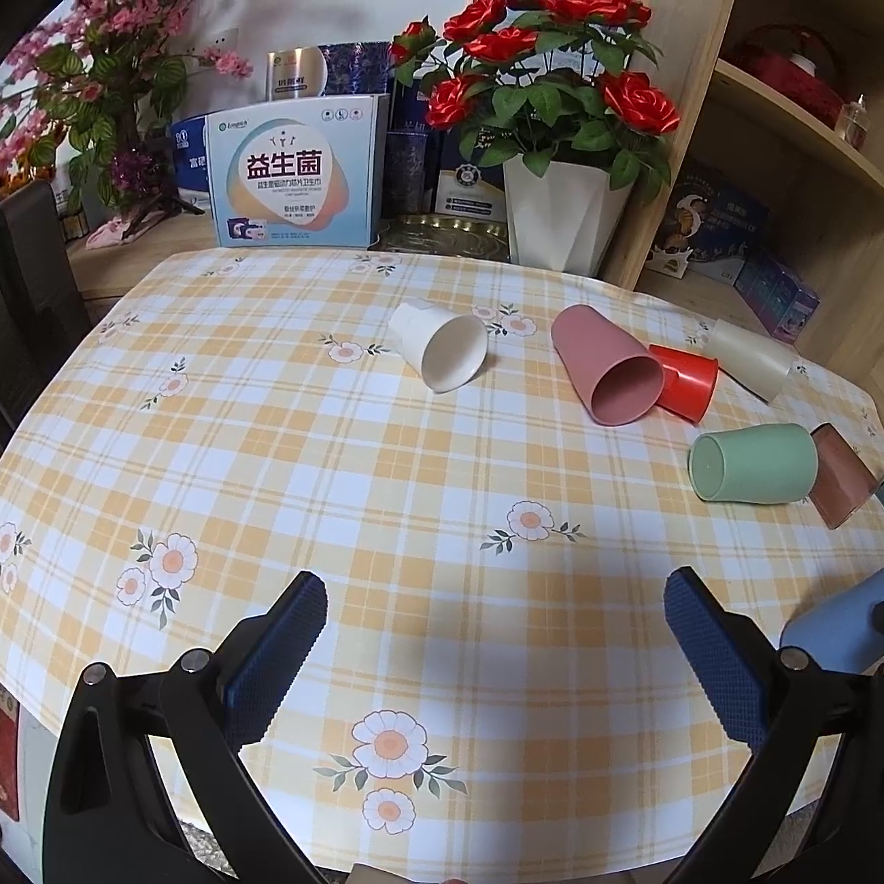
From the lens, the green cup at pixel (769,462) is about 275 mm away.
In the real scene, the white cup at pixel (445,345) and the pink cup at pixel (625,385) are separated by 161 mm, point to point.
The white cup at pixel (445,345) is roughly 79 mm across.
